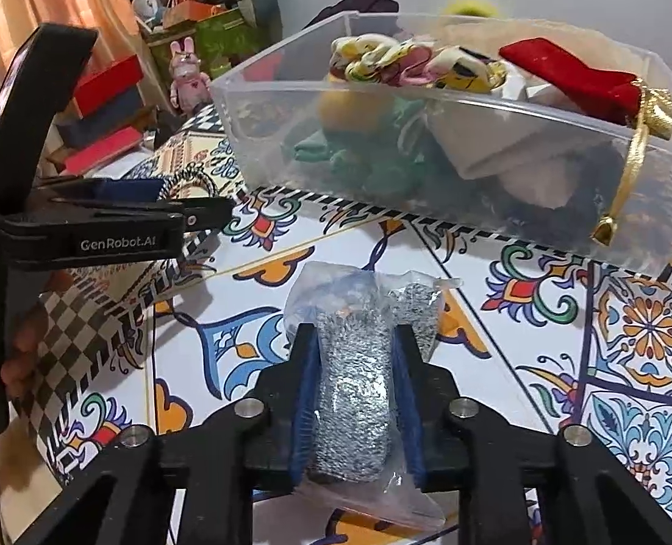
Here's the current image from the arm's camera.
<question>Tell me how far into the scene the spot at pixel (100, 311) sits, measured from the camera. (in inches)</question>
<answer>7.6 in</answer>
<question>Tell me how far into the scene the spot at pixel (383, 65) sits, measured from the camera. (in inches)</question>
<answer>5.1 in</answer>
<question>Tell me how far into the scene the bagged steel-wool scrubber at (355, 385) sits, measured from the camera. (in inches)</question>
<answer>4.4 in</answer>
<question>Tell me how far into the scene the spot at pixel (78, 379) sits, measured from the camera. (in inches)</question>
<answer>6.4 in</answer>
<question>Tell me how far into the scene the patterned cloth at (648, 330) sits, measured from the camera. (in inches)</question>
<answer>4.9 in</answer>
